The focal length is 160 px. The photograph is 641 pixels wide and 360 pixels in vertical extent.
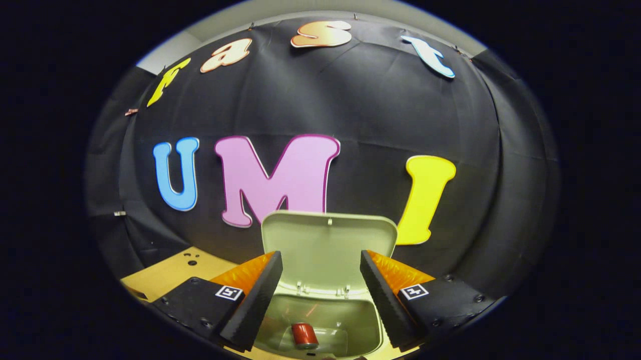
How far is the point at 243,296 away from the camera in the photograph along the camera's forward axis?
0.06m

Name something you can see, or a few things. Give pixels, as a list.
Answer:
- garbage bin (325, 325)

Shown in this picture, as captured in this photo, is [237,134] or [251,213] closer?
[237,134]

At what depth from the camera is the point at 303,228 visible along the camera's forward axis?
20.2 centimetres

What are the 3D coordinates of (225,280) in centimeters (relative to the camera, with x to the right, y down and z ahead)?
(-6.5, 7.4, 7.5)

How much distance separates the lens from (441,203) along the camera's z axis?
360 mm

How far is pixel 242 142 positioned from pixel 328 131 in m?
0.23

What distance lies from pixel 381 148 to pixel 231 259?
75.7 cm

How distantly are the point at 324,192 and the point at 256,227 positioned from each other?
0.25m

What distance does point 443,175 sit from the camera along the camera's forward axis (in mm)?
337

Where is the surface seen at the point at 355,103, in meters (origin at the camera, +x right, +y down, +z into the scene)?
(0.085, -0.223, 0.331)

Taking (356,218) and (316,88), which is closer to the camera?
(356,218)

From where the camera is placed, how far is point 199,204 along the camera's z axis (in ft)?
1.49

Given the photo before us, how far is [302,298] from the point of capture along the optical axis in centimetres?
23.3

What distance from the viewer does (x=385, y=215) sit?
39.2 cm

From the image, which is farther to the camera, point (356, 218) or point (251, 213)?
point (251, 213)

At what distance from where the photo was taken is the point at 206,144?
0.39 metres

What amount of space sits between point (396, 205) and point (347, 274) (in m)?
0.25
